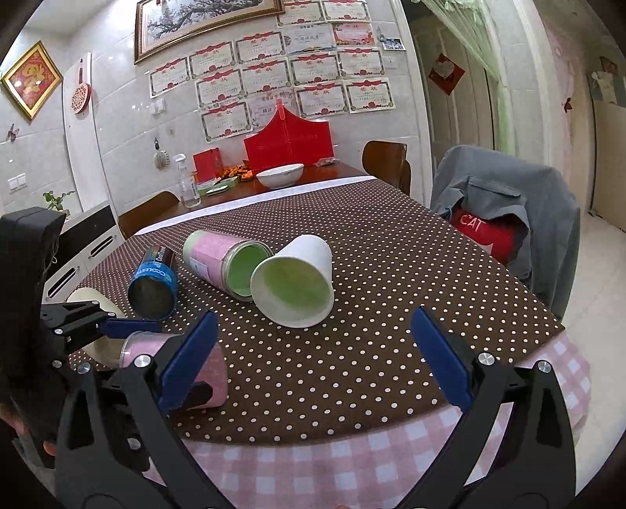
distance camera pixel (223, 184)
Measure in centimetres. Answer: 103.8 cm
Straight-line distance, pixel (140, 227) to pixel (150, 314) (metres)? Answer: 0.783 m
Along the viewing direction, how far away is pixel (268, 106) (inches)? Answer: 45.2 in
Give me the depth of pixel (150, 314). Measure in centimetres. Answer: 23.9 cm
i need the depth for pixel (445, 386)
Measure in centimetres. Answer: 6.9 cm
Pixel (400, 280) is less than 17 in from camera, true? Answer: yes
